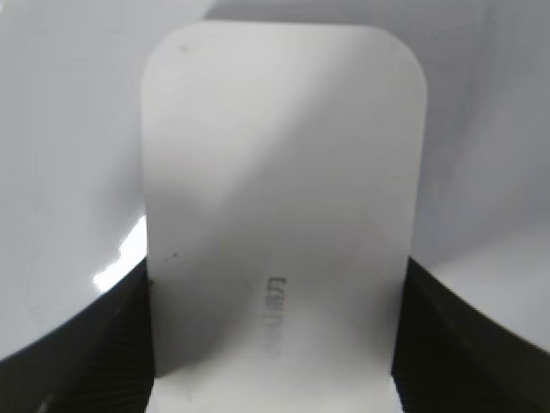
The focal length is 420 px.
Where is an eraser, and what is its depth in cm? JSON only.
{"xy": [275, 197], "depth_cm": 10.1}
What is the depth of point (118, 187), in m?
0.14
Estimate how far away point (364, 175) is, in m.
0.10
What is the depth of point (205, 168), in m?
0.10
